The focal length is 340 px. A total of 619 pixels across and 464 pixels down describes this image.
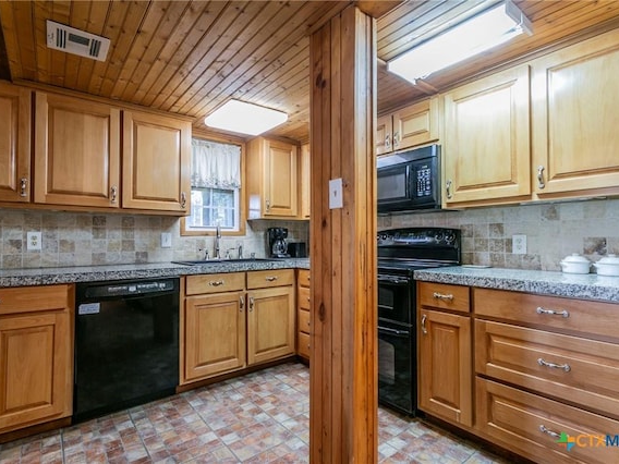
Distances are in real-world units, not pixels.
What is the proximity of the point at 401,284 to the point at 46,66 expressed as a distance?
2541 millimetres

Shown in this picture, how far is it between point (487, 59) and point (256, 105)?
5.11 feet

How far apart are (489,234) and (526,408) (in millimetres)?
1153

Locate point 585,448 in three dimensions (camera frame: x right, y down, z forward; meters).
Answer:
(1.19, 0.94, 1.51)

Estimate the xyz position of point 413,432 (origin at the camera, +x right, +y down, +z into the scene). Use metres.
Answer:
(0.61, 1.19, 2.04)

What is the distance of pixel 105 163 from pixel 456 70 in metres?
2.47

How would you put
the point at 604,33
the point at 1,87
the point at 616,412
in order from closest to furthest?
1. the point at 616,412
2. the point at 604,33
3. the point at 1,87

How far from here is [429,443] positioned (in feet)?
6.33

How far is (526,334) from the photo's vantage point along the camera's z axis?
1702 millimetres

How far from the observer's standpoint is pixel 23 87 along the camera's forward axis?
2.14 metres

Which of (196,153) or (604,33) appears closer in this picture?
(604,33)

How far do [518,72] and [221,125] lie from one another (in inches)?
84.5

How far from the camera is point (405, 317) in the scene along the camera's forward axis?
2204mm

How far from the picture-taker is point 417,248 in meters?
2.76

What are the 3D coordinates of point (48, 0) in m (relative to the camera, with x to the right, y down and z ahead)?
(-1.12, -0.99, 1.43)

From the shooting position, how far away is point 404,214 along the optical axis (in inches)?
116

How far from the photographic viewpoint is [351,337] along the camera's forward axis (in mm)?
1374

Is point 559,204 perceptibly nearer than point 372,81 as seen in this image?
No

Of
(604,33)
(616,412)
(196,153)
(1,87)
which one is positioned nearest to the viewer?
(616,412)

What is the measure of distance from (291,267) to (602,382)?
2173 mm

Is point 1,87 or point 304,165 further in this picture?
point 304,165

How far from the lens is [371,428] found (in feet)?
4.59

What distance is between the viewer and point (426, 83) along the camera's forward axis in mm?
2299
